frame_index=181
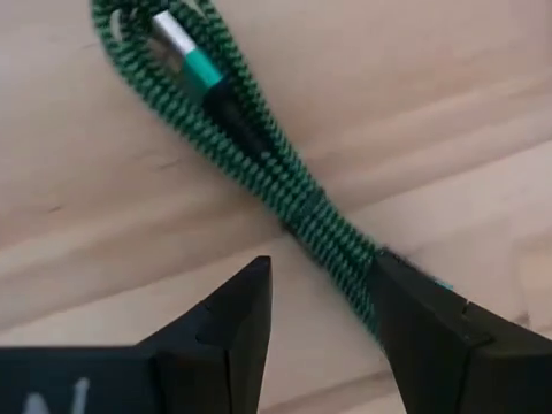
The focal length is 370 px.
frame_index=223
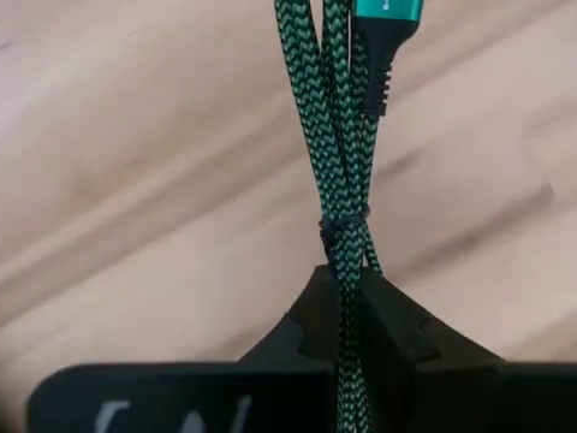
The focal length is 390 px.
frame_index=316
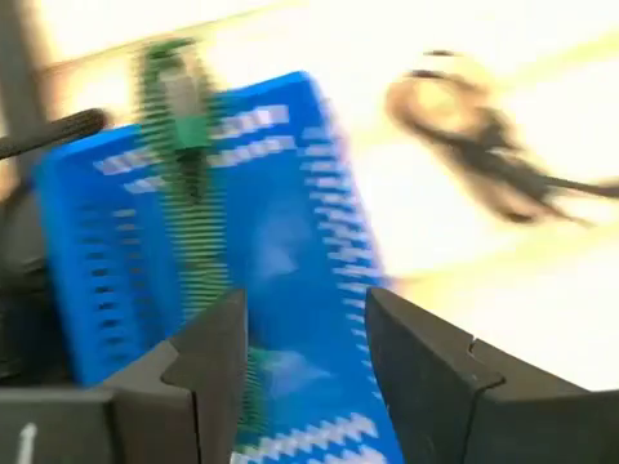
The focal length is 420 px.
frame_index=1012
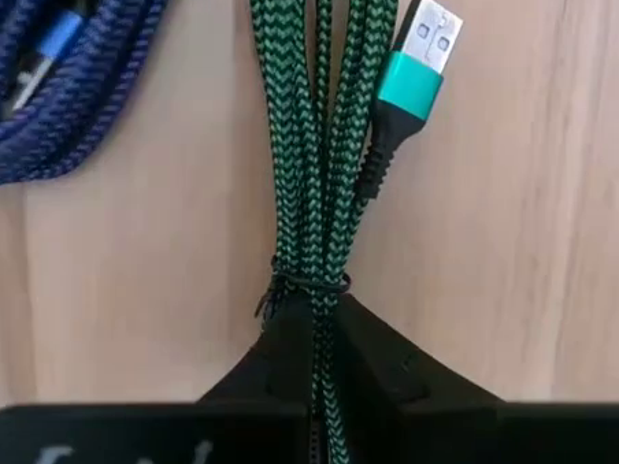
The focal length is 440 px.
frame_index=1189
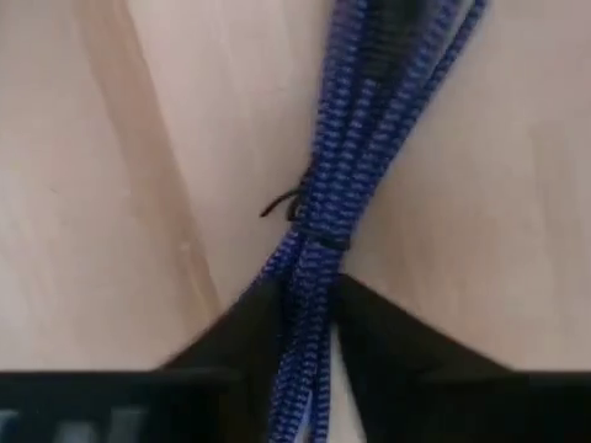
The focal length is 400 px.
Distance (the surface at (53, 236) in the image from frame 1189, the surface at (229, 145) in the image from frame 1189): 5.4cm
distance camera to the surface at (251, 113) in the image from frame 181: 11.2cm
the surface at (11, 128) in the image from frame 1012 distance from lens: 8.2cm
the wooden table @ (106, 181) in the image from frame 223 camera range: 16.8cm
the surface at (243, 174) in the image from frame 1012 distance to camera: 9.7cm
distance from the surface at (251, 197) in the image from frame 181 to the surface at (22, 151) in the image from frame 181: 7.0cm
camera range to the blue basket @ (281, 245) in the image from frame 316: 20.4cm
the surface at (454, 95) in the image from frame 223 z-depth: 15.1cm
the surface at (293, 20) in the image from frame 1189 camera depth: 9.8cm
